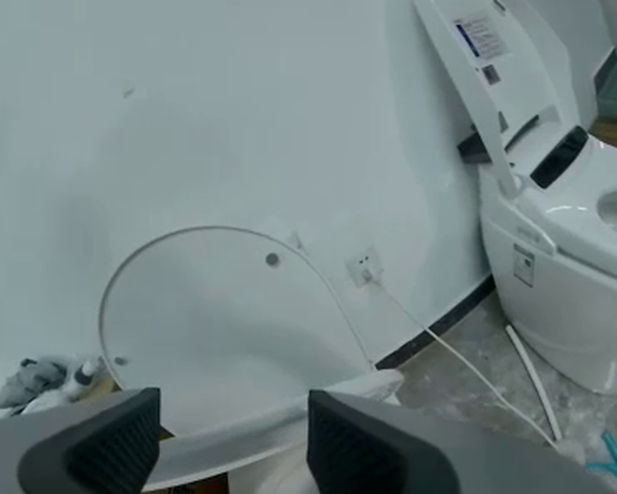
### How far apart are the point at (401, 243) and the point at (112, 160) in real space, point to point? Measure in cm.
69.1

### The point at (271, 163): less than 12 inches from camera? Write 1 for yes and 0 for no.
0

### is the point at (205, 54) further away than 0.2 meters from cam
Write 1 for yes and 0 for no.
1

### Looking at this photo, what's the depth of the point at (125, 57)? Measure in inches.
12.8

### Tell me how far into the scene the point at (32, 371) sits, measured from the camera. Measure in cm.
34.5

